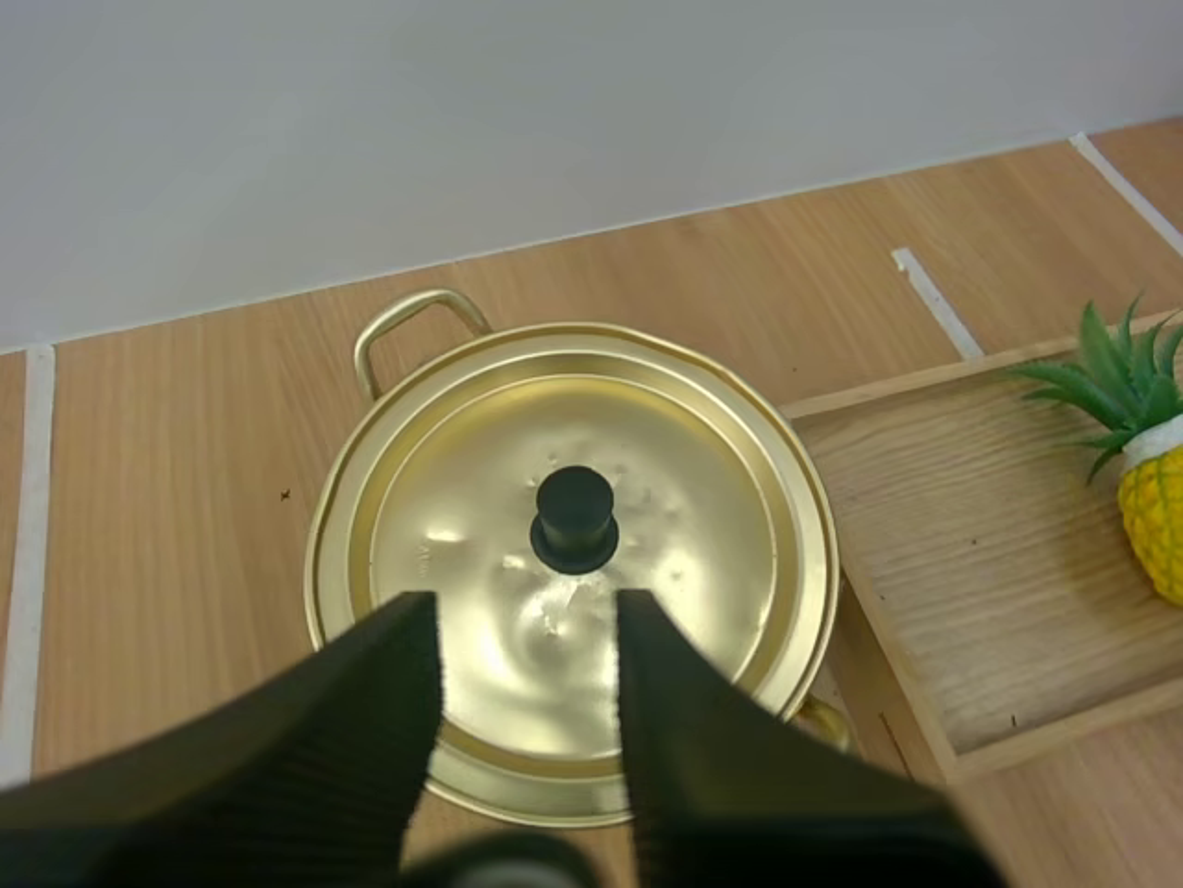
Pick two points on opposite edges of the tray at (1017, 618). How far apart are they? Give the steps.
Real size ≈ 15.9 cm
Edges: (920, 374), (1056, 744)
Size in pixels = sqrt((1056 - 920)^2 + (744 - 374)^2) = 394 px
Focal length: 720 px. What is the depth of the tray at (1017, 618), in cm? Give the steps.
Depth = focal length * real size / size in pixels = 720 * 15.9 / 394 = 29.1 cm
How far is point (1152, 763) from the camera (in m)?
0.271
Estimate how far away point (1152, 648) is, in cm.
28.5
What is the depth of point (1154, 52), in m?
0.418
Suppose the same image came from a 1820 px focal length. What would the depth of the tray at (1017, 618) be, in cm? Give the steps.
Depth = focal length * real size / size in pixels = 1820 * 15.9 / 394 = 73.4 cm
